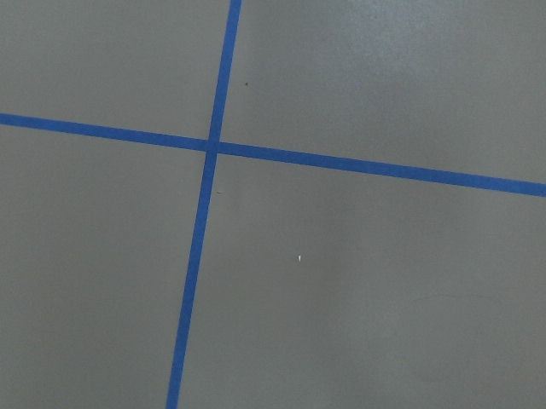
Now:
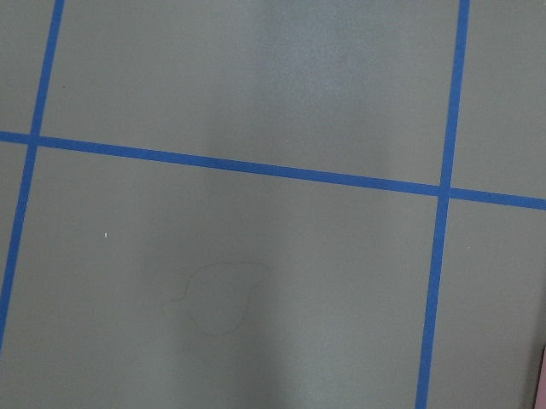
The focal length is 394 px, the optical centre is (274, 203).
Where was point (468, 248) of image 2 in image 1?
out of view
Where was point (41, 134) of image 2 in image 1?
[221, 139]
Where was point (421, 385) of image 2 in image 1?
out of view
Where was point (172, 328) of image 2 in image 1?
[379, 368]
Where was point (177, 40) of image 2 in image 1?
[381, 26]
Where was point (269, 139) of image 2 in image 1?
[498, 146]
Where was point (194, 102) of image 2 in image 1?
[404, 101]
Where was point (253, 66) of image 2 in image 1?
[478, 56]
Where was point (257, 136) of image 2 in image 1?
[483, 143]
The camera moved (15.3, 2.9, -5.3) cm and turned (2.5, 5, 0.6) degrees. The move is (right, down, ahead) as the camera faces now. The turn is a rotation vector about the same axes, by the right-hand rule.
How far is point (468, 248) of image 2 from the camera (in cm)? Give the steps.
Match in image 1: out of view, so can't triangulate
Depth ≈ 36.5 cm
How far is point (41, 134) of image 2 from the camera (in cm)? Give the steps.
Match in image 1: (221, 139)
Lens distortion: small
Without the rotation = (221, 139) rotated by (-2.5, -5, -0.6) degrees = (185, 156)
Parallax in x = 185 - 41 = 144 px
Pixels from centre = 185 - 274 = -89 px
Depth = (focal length × move right - pixels from centre × move ahead) / parallax = (394 × 15.3 - (-89) × (-5.3)) / 144 = (6028.2 - 471.7) / 144 = 5556.5 / 144 = 38.6 cm
